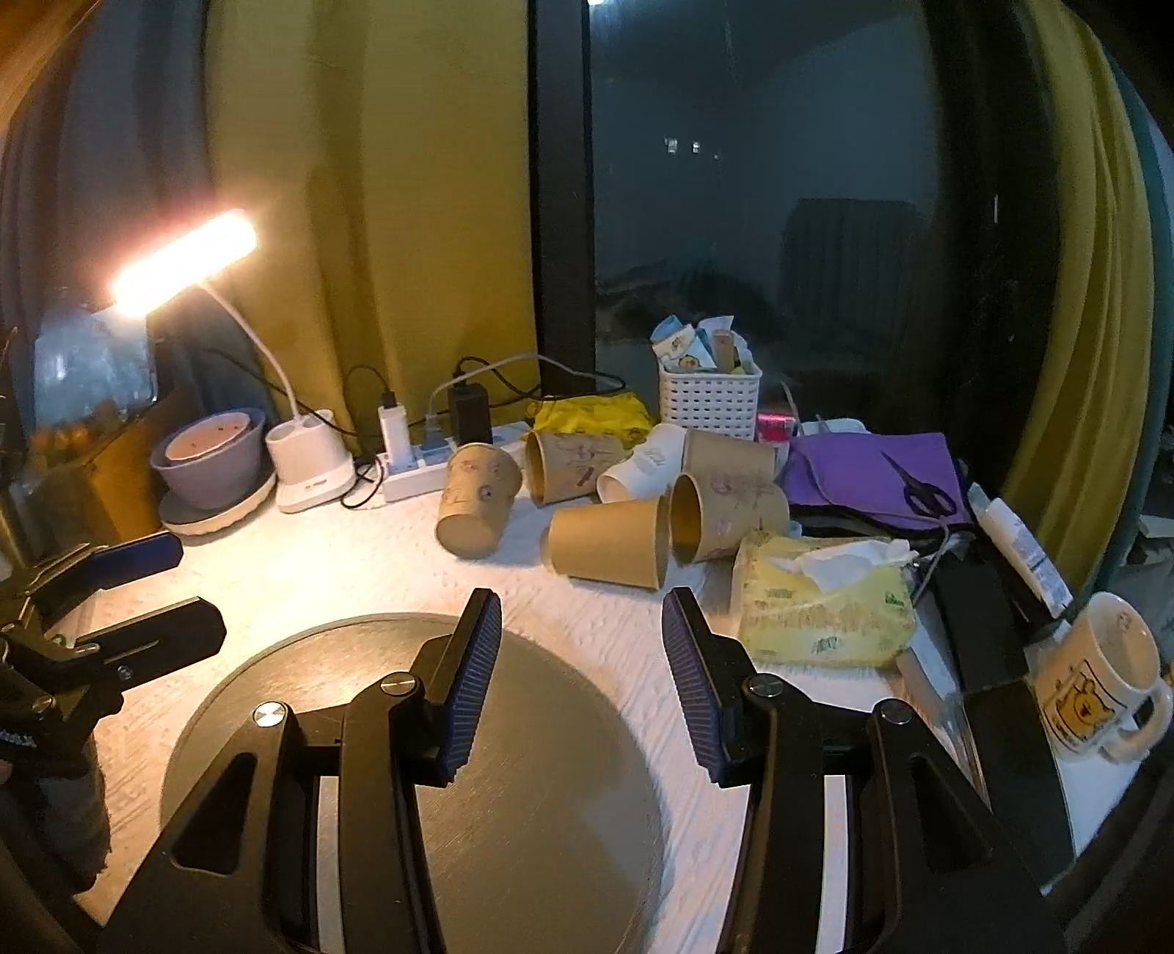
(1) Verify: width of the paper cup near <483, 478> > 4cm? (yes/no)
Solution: Yes.
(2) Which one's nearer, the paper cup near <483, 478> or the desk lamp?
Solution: The paper cup.
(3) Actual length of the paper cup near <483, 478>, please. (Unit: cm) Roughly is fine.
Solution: About 10cm.
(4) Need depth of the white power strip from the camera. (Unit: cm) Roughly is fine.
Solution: About 45cm.
